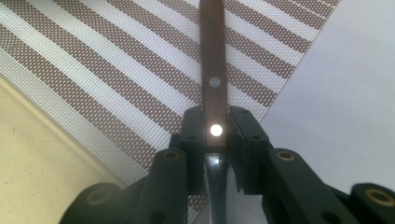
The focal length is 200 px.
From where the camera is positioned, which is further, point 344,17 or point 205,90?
point 344,17

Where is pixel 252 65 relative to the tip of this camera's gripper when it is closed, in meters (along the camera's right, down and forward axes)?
(0.025, -0.034, 0.011)

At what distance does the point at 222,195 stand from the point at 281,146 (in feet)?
0.153

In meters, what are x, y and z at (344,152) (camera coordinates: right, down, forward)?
(0.079, 0.022, 0.107)

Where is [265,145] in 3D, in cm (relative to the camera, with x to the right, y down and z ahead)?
(2.3, 1.2, 7.0)

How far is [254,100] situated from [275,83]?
0.017m

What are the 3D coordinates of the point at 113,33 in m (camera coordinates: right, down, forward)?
(-0.054, -0.051, 0.130)

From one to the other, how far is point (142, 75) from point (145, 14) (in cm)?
4.6

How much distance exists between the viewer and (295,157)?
6.6cm

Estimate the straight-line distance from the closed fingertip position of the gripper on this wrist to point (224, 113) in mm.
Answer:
25

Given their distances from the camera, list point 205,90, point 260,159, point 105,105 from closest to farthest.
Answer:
point 260,159, point 205,90, point 105,105

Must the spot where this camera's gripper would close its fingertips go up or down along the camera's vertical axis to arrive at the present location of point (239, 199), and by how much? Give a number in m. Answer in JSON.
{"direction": "down", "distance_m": 0.033}

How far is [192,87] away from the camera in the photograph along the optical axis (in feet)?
0.391

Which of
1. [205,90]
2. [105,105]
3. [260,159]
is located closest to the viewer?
[260,159]

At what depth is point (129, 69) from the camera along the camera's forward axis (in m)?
0.123

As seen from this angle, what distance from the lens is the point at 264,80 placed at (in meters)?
0.120

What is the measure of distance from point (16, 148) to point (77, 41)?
7.0 centimetres

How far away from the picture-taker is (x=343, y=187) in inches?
4.02

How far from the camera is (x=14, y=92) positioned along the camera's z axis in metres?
0.116

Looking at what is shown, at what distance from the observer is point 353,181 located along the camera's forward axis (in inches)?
4.06

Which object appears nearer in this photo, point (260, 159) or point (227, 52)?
point (260, 159)

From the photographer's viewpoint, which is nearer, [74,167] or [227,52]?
[74,167]

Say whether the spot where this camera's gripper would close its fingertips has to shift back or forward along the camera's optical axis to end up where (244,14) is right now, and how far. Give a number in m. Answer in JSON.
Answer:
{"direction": "forward", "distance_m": 0.022}

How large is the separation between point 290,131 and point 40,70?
0.497 ft

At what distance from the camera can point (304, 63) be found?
0.124 meters

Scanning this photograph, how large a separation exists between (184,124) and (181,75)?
4.8 centimetres

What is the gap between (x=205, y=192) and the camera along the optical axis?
0.085 metres
